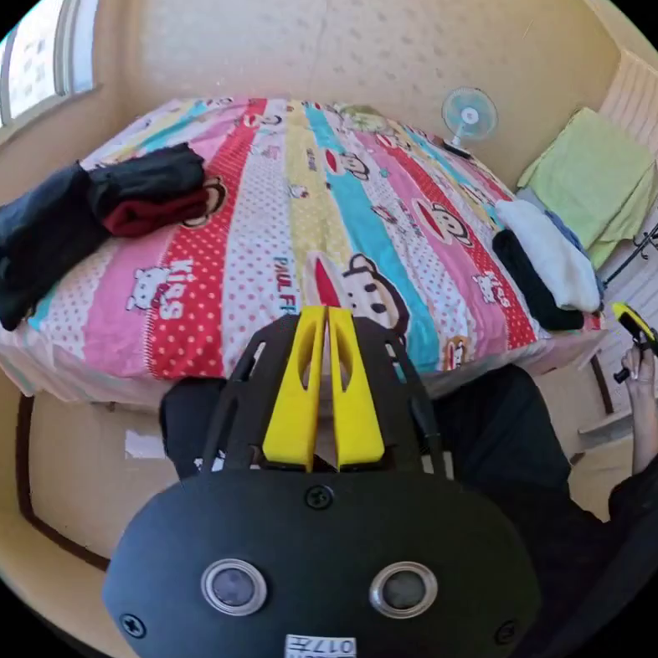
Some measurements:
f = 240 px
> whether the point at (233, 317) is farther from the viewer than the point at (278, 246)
Nope
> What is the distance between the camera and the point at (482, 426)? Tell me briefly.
Estimated at 41.0 centimetres.
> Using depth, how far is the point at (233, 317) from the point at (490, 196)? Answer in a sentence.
It comes to 120.8 centimetres.
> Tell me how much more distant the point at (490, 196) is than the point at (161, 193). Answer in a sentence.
It's 51.8 centimetres deeper.
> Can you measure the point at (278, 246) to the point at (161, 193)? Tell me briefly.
About 25.5 centimetres.
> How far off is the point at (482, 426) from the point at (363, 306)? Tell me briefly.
approx 36.6 centimetres
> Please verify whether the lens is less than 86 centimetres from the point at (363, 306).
Yep
